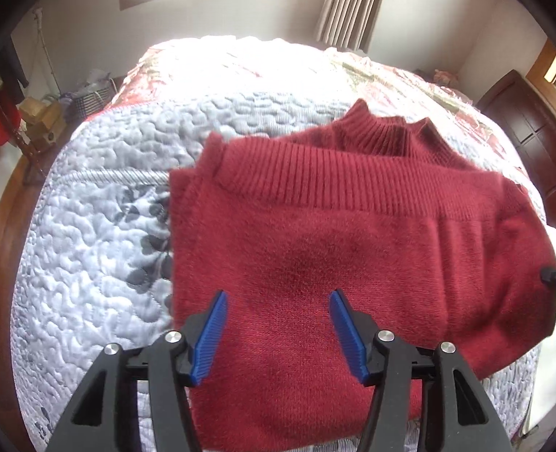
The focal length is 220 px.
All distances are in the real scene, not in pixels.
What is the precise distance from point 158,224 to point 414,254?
248mm

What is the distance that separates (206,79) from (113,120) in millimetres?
525

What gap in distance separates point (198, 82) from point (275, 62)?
1.078 feet

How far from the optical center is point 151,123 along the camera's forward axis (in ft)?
0.726

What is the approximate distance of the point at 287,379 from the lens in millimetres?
142

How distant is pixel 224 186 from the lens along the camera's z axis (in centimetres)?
19.3

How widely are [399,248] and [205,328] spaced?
0.604 feet

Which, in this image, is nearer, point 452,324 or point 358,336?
point 358,336

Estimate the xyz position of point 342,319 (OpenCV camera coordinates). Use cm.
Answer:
(3.0, 4.3, 9.3)

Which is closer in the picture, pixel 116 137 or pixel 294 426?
pixel 294 426

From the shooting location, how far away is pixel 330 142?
21.8 cm

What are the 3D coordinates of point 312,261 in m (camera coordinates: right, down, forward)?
(0.028, 0.029, 0.181)

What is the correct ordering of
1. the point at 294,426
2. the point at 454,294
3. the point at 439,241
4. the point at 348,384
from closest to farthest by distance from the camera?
the point at 294,426, the point at 348,384, the point at 454,294, the point at 439,241

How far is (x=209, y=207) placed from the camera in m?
0.186

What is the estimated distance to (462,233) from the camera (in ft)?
0.650

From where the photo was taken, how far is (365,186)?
0.209 metres

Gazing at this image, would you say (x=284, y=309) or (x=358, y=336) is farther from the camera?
(x=284, y=309)

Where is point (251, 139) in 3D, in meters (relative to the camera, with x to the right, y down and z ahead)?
(-0.027, -0.087, 0.212)

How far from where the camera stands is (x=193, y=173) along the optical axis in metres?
0.187

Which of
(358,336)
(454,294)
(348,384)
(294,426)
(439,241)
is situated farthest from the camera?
(439,241)

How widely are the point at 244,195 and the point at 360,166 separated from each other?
121mm

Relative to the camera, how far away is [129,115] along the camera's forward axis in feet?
0.805

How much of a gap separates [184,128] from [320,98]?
0.181 metres
